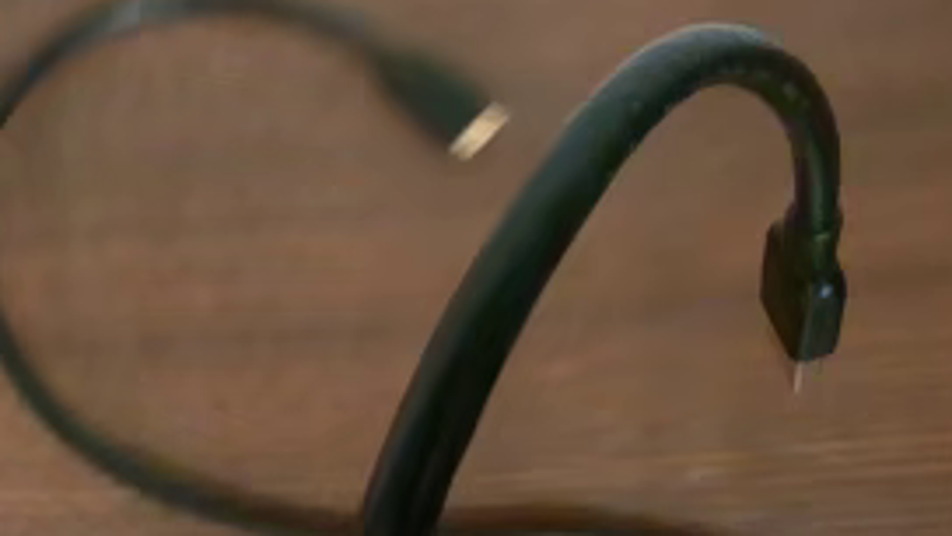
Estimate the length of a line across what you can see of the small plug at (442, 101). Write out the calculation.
True size: about 3.4 cm
Edge pixels: (388, 53), (488, 141)
Size in pixels = sqrt((488 - 388)^2 + (141 - 53)^2) = 133 px
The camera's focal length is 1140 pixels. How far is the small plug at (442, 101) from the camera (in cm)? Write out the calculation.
Depth = focal length * true size / size in pixels = 1140 * 3.4 / 133 = 29.1 cm
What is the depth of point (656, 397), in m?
0.28
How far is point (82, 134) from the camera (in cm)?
28.6
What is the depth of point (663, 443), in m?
0.27
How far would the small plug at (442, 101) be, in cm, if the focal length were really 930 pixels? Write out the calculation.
Depth = focal length * true size / size in pixels = 930 * 3.4 / 133 = 23.8 cm
